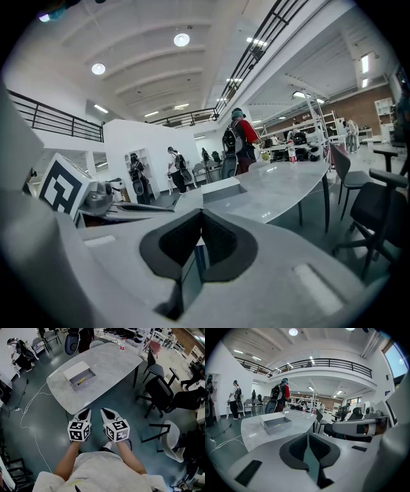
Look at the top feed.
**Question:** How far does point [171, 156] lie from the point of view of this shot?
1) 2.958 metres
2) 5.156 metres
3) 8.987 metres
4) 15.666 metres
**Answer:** 1)

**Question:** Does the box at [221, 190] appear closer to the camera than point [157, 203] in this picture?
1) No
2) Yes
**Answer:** 2)

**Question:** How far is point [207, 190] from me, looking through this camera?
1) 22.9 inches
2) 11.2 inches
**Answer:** 1)

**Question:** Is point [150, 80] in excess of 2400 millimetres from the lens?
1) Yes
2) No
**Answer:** 1)

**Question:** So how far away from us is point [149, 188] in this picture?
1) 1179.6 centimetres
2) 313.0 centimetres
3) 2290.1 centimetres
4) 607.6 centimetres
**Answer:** 2)

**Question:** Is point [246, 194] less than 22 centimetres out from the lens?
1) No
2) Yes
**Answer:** 1)

